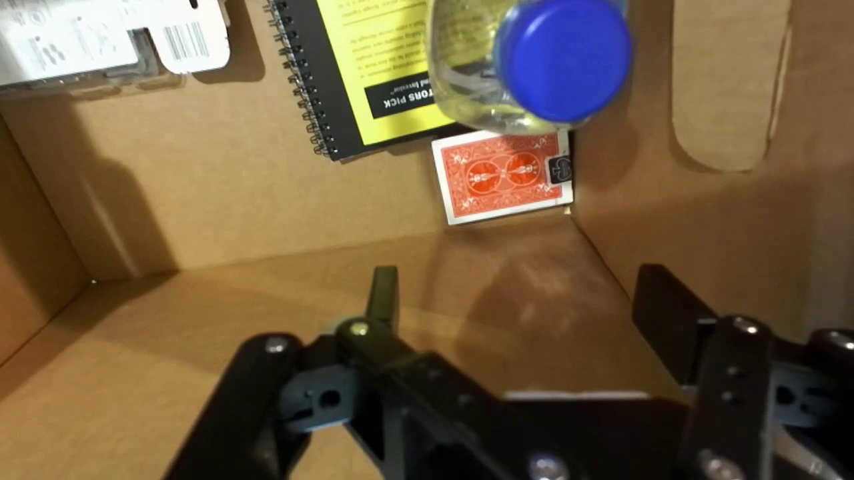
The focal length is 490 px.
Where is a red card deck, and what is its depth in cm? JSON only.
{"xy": [504, 177], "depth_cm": 33.0}
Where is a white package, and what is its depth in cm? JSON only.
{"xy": [67, 40], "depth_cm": 28.8}
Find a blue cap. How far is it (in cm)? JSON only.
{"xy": [565, 59], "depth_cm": 11.1}
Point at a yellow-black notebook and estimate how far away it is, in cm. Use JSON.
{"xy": [380, 81], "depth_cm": 28.5}
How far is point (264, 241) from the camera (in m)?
0.37
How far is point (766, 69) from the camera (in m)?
0.12
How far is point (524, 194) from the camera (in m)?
0.34
